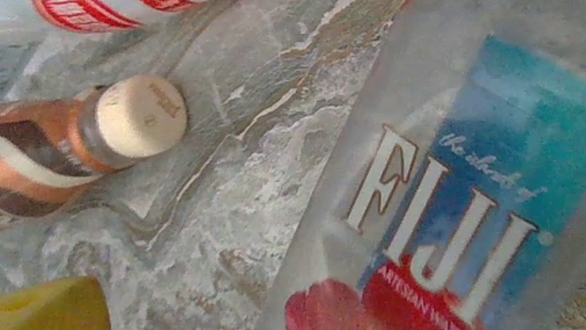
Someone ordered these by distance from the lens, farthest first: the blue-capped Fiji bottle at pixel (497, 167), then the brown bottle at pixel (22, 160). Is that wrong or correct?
Wrong

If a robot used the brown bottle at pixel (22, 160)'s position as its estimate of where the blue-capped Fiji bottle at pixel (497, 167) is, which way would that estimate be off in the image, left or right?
Left

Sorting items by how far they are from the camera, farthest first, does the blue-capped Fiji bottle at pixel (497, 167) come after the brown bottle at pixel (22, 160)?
Yes

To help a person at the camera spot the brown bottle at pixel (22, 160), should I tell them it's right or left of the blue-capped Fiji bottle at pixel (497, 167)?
Left

